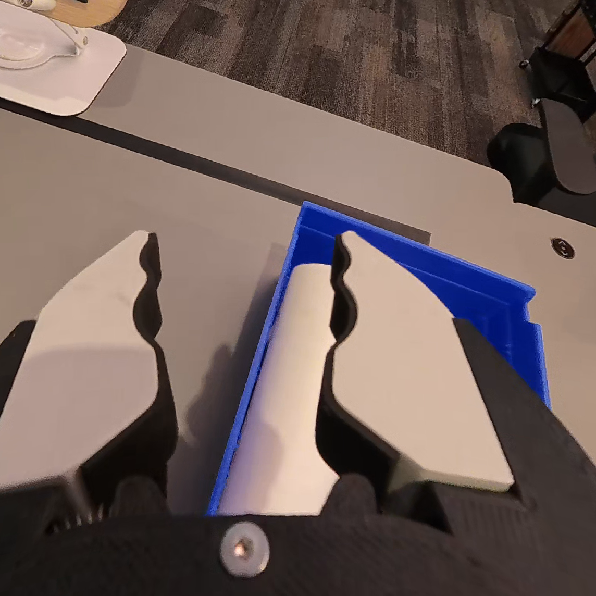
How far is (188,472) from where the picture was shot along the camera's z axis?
330 millimetres

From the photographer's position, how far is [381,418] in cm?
7.5

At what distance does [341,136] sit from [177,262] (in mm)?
295

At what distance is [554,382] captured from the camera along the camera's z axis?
520 mm

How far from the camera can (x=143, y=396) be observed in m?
0.07

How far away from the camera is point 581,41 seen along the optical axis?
219.4 cm

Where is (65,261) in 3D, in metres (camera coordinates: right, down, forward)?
(-0.218, -0.036, 0.364)

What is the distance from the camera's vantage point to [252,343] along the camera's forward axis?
1.284 ft

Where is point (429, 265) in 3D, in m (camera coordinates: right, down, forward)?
(0.110, -0.031, 0.380)

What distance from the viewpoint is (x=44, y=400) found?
0.231ft

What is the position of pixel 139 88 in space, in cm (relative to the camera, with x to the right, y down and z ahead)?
(-20.1, -26.4, 48.1)

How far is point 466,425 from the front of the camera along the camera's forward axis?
7.5cm

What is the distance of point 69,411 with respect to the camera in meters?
0.07

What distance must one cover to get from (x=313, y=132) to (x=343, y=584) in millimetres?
551
